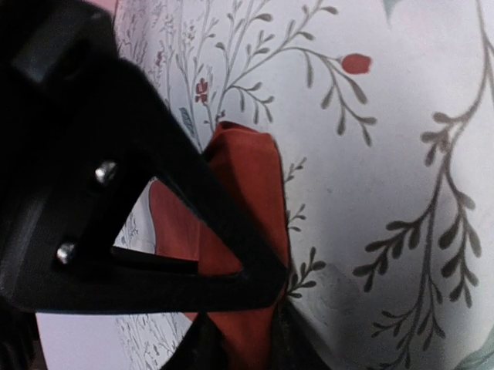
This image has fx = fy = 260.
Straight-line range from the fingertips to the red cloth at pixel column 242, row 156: 61 millimetres.
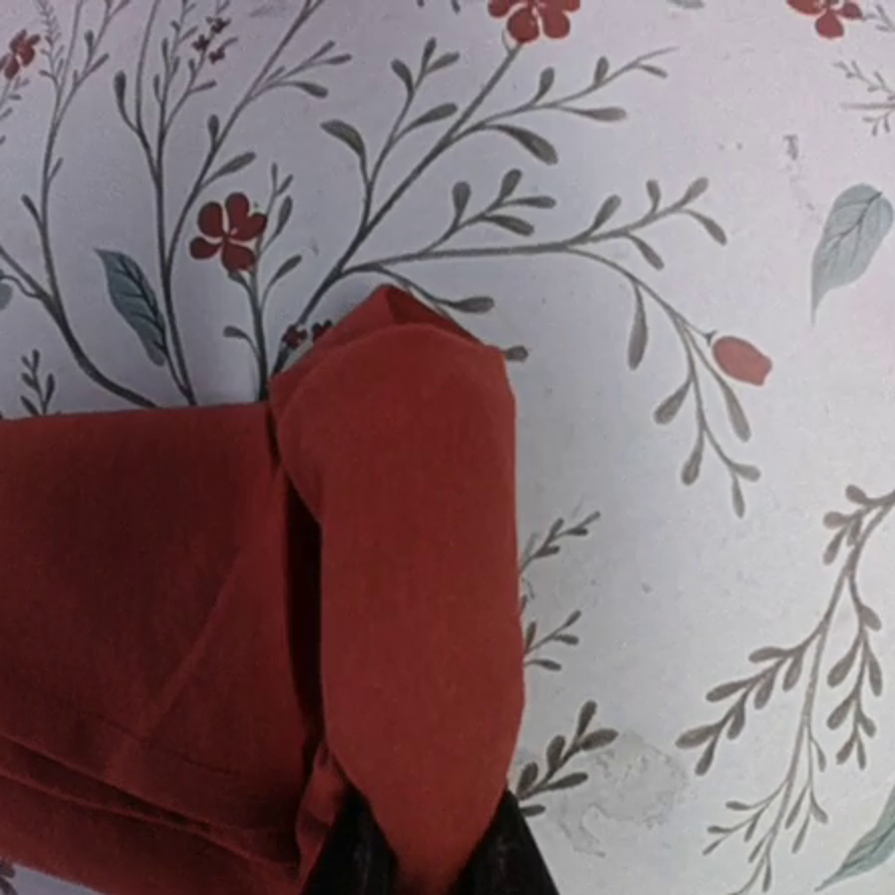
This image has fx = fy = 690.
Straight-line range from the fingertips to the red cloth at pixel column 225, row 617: 44 millimetres.
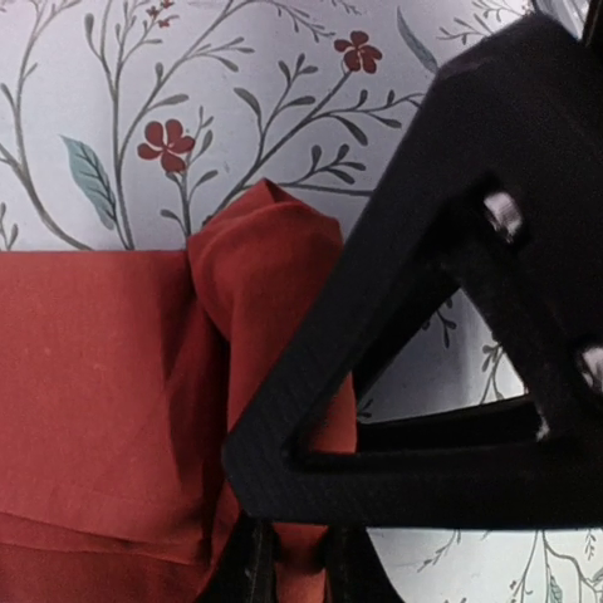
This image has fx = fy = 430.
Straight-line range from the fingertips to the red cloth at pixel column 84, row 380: 60 millimetres.
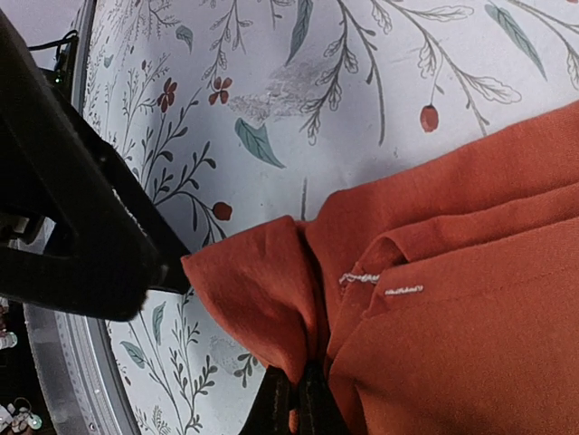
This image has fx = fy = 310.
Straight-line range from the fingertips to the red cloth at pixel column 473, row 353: 57 millimetres.
